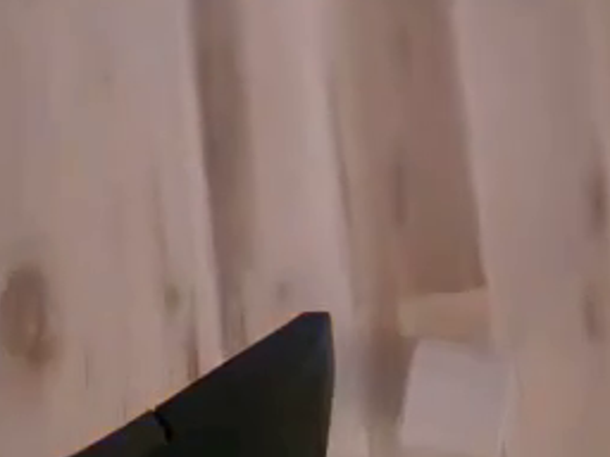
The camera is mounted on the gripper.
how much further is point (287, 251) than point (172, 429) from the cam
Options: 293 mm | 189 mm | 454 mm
189 mm
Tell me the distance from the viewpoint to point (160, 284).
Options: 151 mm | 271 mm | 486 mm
271 mm
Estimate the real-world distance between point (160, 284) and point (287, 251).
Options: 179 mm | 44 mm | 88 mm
44 mm
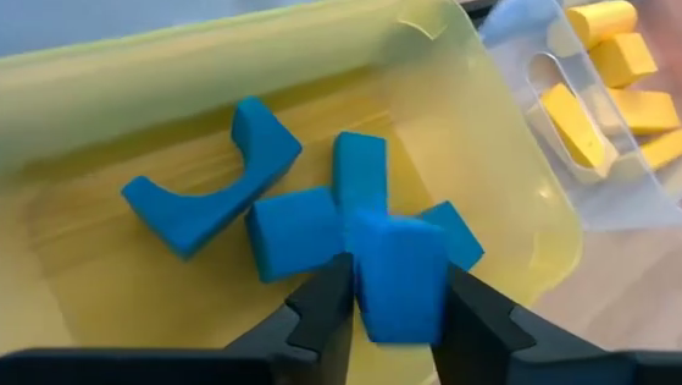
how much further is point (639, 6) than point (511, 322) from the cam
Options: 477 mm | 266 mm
266 mm
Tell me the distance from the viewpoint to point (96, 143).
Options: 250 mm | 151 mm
151 mm
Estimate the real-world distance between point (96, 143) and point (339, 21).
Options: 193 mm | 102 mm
102 mm
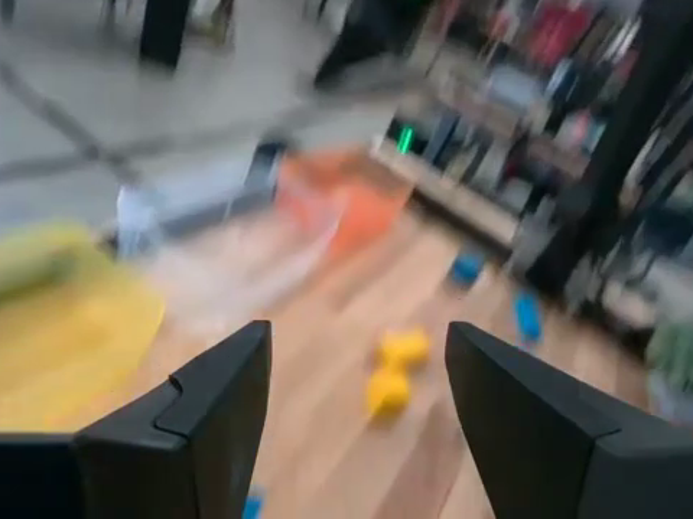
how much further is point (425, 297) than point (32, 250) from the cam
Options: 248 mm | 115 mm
248 mm
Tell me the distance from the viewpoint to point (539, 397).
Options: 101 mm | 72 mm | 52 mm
72 mm
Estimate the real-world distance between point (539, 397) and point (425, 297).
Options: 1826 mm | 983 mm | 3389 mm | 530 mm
530 mm
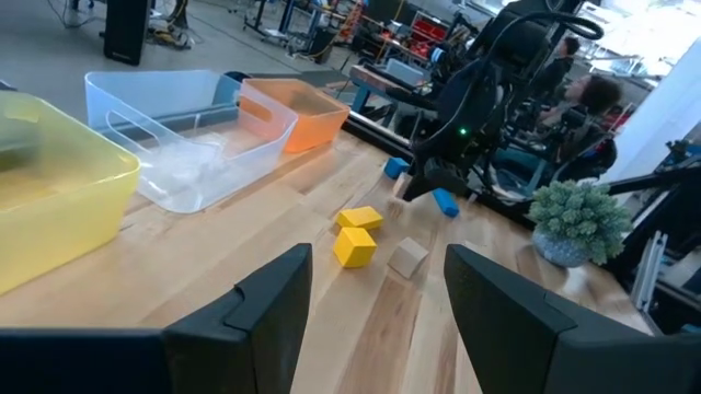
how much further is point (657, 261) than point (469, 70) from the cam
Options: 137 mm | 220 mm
220 mm
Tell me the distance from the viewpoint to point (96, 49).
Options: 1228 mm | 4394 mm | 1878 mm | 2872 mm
2872 mm
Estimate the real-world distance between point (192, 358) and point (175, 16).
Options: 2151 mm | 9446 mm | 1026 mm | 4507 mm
4507 mm
